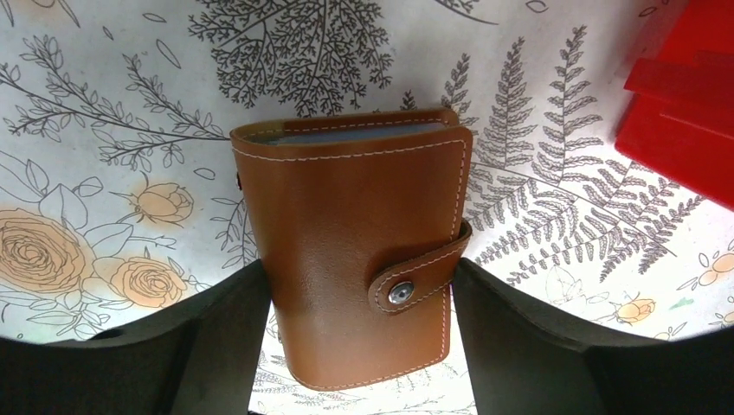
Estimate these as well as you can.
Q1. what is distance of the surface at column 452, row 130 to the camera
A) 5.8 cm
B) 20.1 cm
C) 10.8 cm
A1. C) 10.8 cm

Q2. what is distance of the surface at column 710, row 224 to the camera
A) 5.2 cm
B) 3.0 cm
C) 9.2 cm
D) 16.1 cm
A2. D) 16.1 cm

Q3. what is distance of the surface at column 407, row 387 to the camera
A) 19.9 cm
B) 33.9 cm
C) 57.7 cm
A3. A) 19.9 cm

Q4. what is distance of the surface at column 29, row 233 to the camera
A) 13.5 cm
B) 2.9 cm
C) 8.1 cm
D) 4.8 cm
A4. A) 13.5 cm

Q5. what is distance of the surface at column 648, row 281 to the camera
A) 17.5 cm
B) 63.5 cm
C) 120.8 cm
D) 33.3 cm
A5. A) 17.5 cm

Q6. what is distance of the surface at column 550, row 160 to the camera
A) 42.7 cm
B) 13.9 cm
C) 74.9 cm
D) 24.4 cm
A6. B) 13.9 cm

